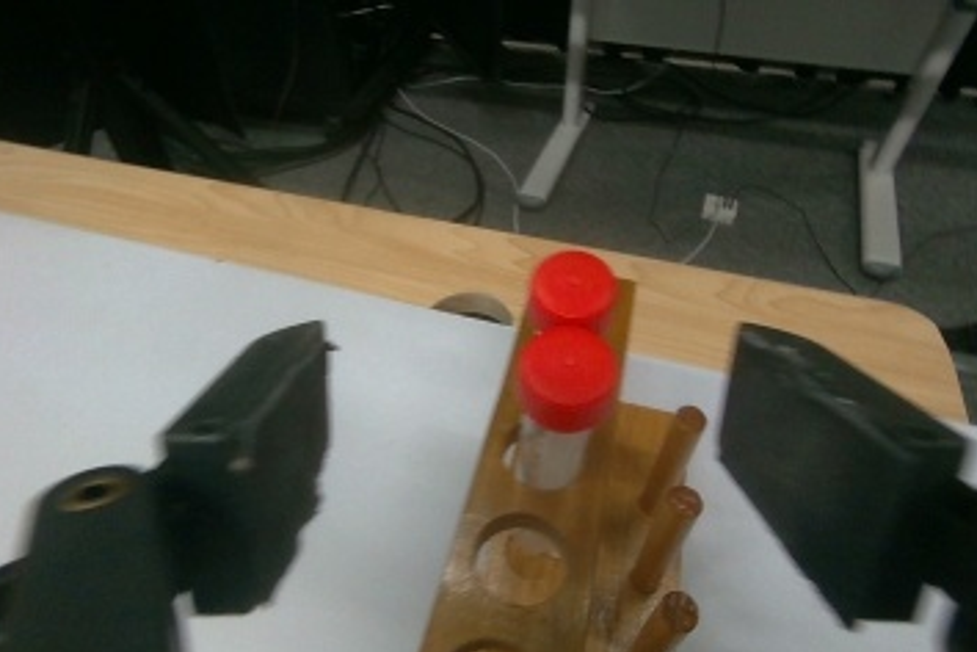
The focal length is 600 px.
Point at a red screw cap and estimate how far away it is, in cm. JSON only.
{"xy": [569, 368], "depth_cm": 12.3}
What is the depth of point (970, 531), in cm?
6.3
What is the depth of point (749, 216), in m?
1.382
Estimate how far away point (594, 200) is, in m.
1.442
